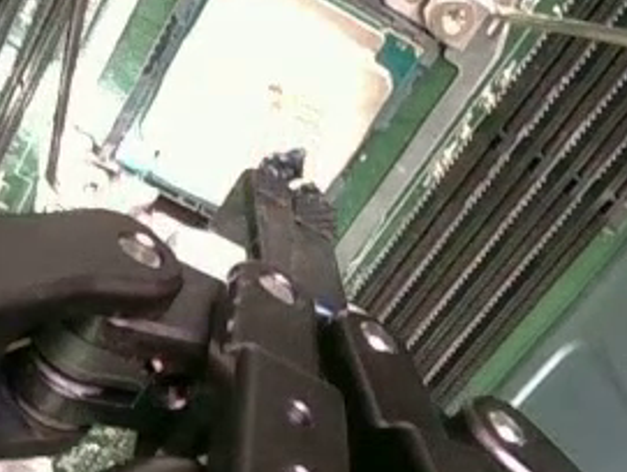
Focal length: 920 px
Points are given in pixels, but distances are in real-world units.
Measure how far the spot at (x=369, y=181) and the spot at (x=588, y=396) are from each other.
2.7 in
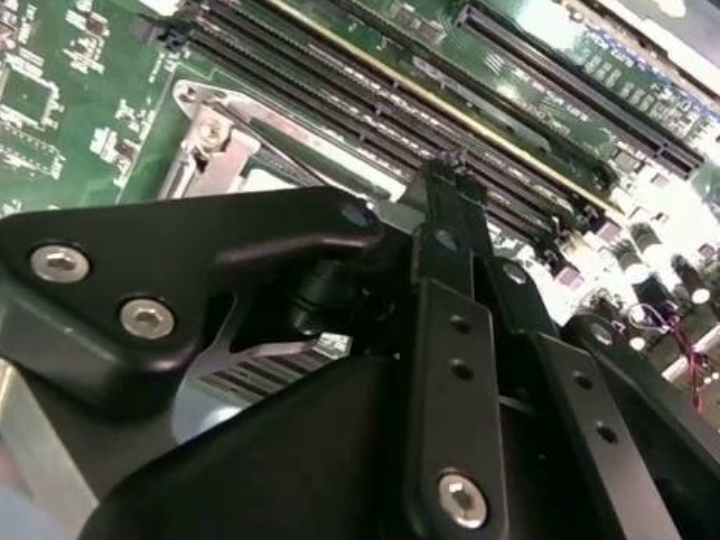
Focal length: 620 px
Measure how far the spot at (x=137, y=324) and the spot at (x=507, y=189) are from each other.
5.9 in
